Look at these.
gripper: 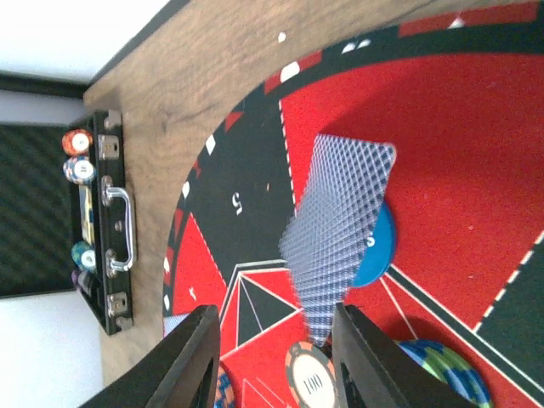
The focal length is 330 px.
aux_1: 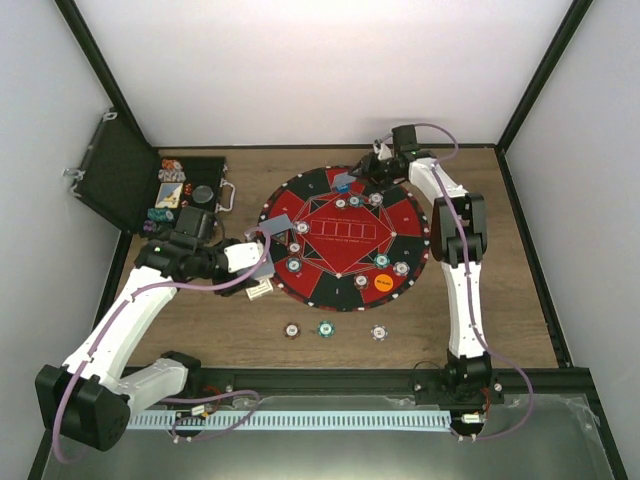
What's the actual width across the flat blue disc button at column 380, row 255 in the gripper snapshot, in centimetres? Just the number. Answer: 1.2
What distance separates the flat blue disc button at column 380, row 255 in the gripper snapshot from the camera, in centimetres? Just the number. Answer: 14.0
